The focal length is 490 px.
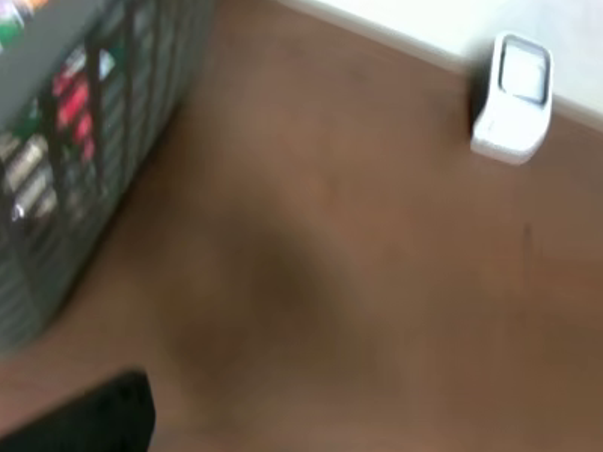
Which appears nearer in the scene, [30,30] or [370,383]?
[30,30]

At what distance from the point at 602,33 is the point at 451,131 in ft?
0.788

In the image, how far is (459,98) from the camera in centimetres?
65.7

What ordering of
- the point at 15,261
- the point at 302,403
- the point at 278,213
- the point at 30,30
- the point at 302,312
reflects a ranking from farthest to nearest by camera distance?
the point at 278,213
the point at 302,312
the point at 302,403
the point at 15,261
the point at 30,30

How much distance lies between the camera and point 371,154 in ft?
1.841

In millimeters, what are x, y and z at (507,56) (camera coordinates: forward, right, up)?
(587, 261, 216)

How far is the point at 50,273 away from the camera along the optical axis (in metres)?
0.355

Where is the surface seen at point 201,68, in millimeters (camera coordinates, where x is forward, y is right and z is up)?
(564, -108, 175)

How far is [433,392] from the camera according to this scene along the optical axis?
0.428 metres

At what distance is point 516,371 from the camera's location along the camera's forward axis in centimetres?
45.6

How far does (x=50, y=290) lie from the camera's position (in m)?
0.369

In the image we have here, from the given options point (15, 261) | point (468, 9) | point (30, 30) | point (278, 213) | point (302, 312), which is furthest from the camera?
point (468, 9)

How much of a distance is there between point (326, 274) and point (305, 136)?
0.170m

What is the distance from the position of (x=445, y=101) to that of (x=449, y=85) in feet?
0.132

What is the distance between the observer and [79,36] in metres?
0.250

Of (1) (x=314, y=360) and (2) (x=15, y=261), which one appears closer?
(2) (x=15, y=261)

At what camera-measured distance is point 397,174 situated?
1.823 ft

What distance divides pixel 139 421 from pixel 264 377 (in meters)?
0.317

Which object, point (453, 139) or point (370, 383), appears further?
point (453, 139)

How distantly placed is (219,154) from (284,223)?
0.325 ft

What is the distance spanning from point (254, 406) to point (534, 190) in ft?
1.432

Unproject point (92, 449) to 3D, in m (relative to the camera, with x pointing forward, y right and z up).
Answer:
(0.084, -0.033, -0.036)

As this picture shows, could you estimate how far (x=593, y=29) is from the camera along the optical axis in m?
0.586
